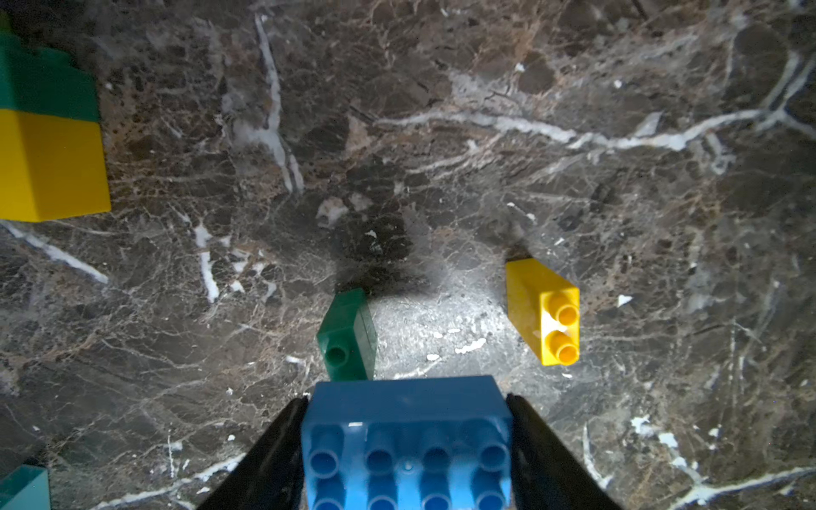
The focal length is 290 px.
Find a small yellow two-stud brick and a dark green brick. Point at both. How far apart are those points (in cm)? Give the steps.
Small yellow two-stud brick: at (545, 310), depth ≈ 11.5 cm
Dark green brick: at (348, 335), depth ≈ 11.6 cm
Offset in the image plane ≈ 8.0 cm
Depth offset = 11.6 − 11.5 = 0.1 cm
Distance = √(offset in the image plane² + depth offset²) = √(8.0² + 0.1²) = 8.0 cm
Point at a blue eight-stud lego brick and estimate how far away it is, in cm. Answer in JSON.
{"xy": [409, 441], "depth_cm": 8.0}
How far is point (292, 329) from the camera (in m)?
0.158
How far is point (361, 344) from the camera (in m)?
0.122
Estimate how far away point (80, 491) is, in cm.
18.2
